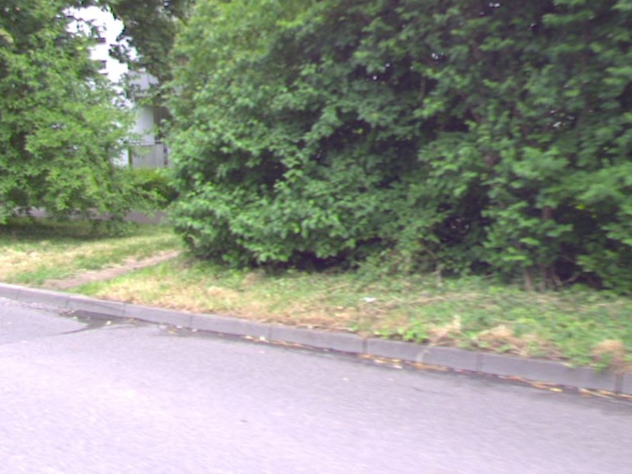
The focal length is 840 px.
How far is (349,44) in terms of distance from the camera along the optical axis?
822cm

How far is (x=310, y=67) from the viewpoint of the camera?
27.8 ft

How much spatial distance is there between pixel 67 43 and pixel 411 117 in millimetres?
7051

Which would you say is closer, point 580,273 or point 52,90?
point 580,273

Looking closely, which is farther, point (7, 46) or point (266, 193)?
point (7, 46)

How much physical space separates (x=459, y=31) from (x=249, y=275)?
11.9ft

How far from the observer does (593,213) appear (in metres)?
7.57

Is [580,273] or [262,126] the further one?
[262,126]

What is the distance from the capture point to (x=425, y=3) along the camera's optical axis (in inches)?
276

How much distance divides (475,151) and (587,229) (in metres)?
1.25

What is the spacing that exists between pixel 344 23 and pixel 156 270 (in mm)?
4711

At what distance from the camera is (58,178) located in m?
12.4

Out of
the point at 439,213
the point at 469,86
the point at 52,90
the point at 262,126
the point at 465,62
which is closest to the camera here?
the point at 469,86

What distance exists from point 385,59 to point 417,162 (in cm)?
141

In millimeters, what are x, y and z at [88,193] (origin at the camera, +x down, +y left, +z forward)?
(-638, 3283, 12412)

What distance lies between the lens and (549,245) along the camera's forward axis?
7174 mm

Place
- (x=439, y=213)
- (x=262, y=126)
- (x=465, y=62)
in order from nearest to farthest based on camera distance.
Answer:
(x=465, y=62), (x=439, y=213), (x=262, y=126)

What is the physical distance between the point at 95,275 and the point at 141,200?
3.52m

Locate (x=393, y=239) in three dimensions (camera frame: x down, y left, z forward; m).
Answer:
(0.02, -0.80, 8.43)

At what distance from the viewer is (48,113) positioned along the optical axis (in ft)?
40.7

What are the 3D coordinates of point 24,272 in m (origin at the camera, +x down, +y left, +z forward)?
(0.42, 3.79, 11.34)

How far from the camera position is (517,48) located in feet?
22.8

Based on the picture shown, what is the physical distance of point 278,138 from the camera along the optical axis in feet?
29.3
